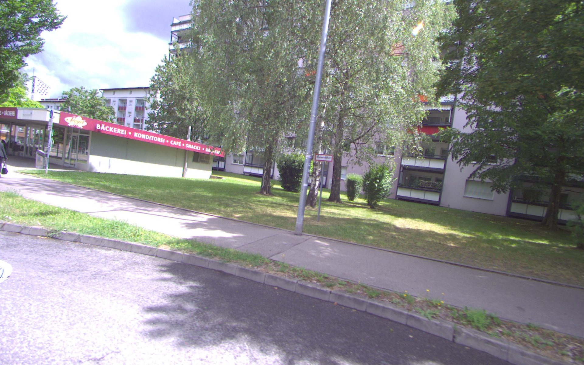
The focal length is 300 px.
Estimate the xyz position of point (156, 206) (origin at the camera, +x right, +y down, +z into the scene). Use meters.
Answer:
(-4.16, 0.48, 9.11)

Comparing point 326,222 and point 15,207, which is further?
point 326,222

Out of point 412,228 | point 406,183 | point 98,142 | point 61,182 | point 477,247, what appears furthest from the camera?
point 406,183

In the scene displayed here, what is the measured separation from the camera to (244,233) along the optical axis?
684 cm

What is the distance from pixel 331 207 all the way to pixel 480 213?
15343 mm

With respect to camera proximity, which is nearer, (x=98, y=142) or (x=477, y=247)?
(x=477, y=247)

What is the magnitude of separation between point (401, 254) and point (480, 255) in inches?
99.1

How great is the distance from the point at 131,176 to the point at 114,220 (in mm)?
14882

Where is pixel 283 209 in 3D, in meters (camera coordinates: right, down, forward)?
(-0.41, 0.70, 11.83)

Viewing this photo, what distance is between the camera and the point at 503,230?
13.5m

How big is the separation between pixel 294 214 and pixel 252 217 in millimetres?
1983

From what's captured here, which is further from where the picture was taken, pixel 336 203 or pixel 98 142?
pixel 98 142

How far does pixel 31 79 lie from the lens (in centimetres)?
5520

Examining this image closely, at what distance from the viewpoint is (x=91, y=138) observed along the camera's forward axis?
2003cm

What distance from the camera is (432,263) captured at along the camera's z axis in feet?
19.7

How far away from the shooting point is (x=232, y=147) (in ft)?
28.2

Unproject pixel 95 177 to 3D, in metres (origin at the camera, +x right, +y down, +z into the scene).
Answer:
(-10.26, -0.66, 15.60)

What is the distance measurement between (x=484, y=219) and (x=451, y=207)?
25.3ft

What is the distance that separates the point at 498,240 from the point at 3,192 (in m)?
15.5

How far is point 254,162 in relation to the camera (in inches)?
1583

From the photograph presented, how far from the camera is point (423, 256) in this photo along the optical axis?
6628mm

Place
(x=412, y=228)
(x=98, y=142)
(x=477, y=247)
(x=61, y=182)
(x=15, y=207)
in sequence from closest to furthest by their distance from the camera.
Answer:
(x=15, y=207) → (x=477, y=247) → (x=412, y=228) → (x=61, y=182) → (x=98, y=142)

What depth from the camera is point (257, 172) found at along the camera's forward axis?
37605mm
